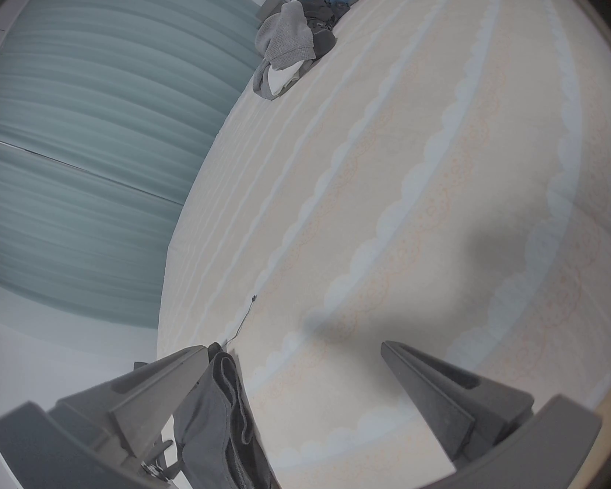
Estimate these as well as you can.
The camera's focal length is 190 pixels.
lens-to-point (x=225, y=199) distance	36.6 centimeters.
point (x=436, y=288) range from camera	8.3 centimeters.
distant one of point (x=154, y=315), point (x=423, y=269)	Point (x=154, y=315).
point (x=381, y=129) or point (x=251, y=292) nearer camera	Point (x=381, y=129).
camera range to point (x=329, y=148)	17.4 centimeters.
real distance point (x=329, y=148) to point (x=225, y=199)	26.8 centimeters.
